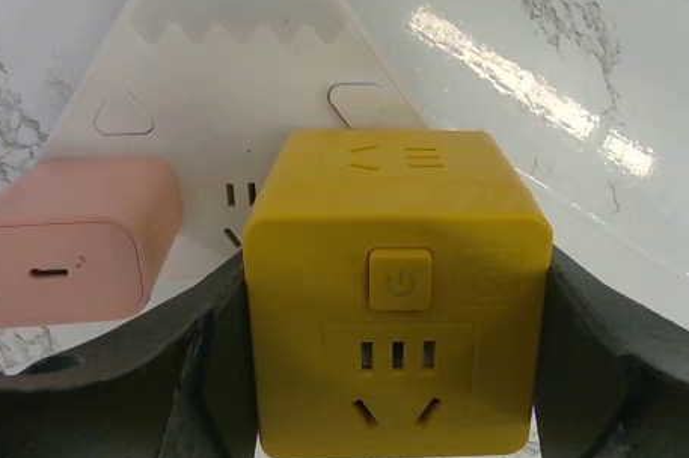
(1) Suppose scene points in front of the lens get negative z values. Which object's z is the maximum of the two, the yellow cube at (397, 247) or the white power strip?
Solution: the yellow cube
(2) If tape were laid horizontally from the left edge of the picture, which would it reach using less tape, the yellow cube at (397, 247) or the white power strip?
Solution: the white power strip
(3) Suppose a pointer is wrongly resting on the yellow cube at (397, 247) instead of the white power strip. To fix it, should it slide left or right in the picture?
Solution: left
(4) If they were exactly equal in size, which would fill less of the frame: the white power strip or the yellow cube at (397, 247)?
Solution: the white power strip
